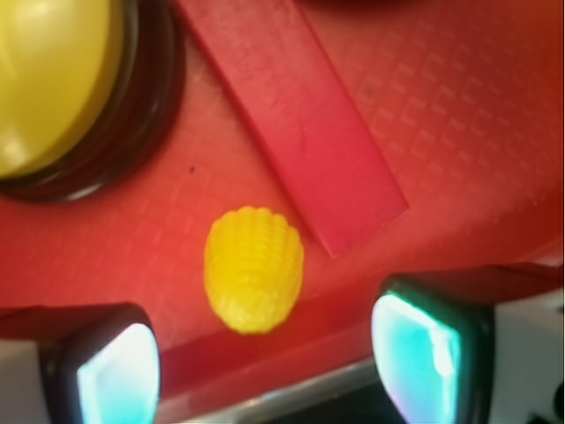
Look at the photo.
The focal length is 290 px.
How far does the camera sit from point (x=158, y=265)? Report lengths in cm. 10.0cm.
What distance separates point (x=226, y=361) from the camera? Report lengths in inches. About 3.7in from the camera.
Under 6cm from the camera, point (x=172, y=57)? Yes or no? No
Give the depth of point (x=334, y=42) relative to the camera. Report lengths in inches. Roughly 3.6in.
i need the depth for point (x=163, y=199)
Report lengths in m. Estimated at 0.098m.
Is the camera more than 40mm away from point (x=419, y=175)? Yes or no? Yes
